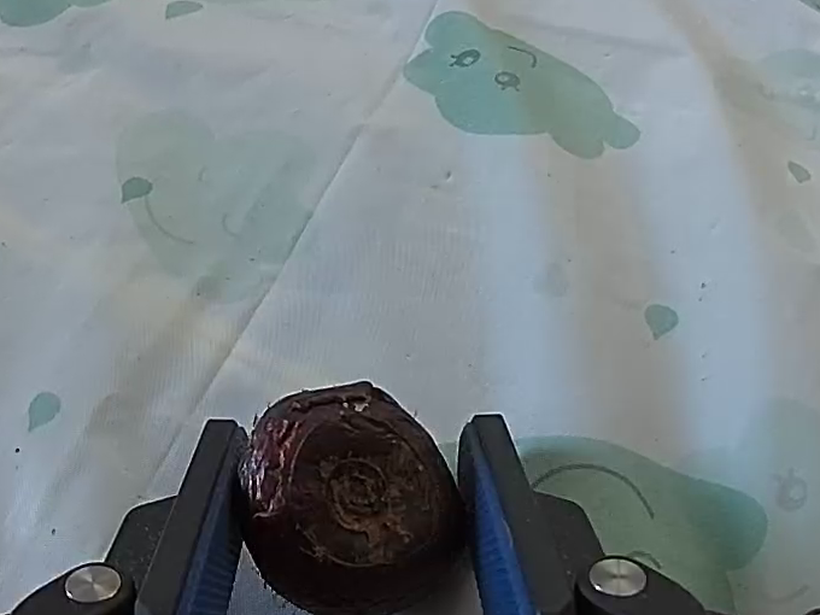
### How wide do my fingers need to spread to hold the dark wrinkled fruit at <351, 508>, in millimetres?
31 millimetres

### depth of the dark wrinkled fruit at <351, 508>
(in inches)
3.9 inches

